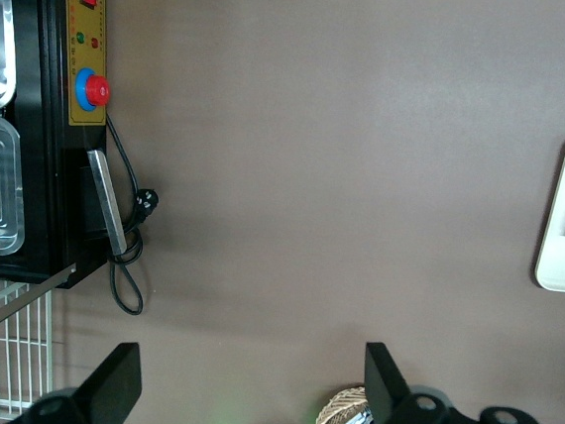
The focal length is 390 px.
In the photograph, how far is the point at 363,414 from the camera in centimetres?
64.9

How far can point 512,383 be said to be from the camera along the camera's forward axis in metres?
0.66

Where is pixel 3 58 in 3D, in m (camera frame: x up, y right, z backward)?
(0.180, -0.327, -0.458)

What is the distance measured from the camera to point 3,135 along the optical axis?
0.48m

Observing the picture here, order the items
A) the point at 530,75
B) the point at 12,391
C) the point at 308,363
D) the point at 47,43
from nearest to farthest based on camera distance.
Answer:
the point at 47,43, the point at 530,75, the point at 308,363, the point at 12,391

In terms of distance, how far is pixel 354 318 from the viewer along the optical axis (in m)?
0.66

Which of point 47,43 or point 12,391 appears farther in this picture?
point 12,391

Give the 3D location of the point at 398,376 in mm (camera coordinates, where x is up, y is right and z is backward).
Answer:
(-48, 34, -110)

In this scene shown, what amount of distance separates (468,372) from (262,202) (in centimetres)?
47.0

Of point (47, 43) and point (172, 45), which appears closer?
point (47, 43)

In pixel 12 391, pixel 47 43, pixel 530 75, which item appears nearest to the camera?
pixel 47 43

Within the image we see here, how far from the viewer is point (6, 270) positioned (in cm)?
51.7

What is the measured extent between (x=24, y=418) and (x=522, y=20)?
683 mm

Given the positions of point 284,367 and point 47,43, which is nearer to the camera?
point 47,43

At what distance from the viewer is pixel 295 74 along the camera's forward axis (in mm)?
577

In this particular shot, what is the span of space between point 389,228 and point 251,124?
27.4cm

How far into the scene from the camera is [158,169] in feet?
2.06

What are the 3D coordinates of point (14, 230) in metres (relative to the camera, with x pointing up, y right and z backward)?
(-0.024, -0.345, -0.502)

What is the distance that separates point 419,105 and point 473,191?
160mm

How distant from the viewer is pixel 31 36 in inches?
17.99

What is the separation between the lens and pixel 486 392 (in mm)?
670

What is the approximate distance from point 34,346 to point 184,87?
54.7 cm

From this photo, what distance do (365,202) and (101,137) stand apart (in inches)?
16.67
